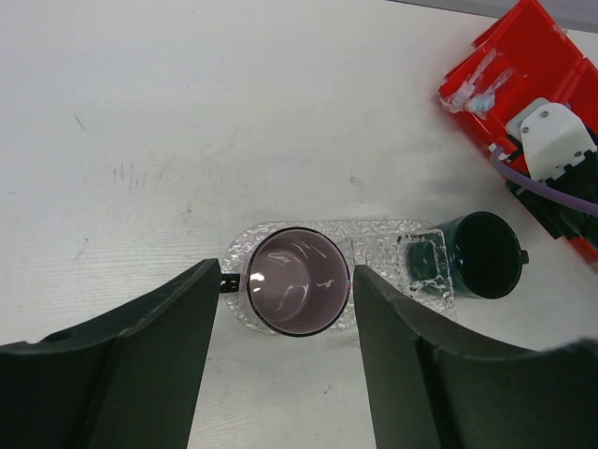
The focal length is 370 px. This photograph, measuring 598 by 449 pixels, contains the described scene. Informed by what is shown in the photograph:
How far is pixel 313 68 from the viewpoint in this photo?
44.6 cm

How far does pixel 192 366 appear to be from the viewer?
0.374ft

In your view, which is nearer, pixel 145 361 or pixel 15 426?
pixel 15 426

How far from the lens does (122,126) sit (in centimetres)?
36.2

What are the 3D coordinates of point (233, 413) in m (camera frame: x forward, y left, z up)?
(0.346, 0.061, -0.175)

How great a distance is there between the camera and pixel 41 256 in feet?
1.05

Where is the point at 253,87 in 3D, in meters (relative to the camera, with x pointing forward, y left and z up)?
(0.416, 0.049, 0.160)

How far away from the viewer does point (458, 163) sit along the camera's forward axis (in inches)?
19.42

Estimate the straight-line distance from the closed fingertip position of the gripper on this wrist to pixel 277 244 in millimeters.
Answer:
202

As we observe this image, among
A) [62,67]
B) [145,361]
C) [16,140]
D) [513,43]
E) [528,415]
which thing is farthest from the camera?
[513,43]

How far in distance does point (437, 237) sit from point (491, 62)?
0.34m

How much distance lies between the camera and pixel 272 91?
423 millimetres

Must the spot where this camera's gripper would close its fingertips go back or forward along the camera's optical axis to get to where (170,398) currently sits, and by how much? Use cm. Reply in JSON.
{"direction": "back", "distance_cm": 5.4}

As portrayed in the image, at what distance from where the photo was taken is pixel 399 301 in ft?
0.33

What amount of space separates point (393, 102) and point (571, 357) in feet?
1.59

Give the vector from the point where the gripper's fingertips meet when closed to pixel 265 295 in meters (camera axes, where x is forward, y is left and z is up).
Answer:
(0.222, 0.026, -0.050)

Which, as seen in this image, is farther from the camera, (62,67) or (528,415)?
(62,67)

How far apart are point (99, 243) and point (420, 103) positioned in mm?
421

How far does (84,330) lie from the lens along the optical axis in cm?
7.8

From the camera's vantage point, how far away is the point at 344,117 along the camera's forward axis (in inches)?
17.62

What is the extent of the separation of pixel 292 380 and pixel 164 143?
0.892 ft

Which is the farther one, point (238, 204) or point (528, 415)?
point (238, 204)

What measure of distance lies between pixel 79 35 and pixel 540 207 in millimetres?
505

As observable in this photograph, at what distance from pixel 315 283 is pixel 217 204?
0.13 metres

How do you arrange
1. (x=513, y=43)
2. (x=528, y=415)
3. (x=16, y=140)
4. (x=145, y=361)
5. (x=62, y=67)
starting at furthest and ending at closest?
1. (x=513, y=43)
2. (x=62, y=67)
3. (x=16, y=140)
4. (x=145, y=361)
5. (x=528, y=415)

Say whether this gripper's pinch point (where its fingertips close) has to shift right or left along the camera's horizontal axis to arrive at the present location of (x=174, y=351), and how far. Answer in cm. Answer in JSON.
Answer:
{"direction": "left", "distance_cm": 2.8}

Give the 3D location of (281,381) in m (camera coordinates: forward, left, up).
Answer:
(0.366, 0.015, -0.152)
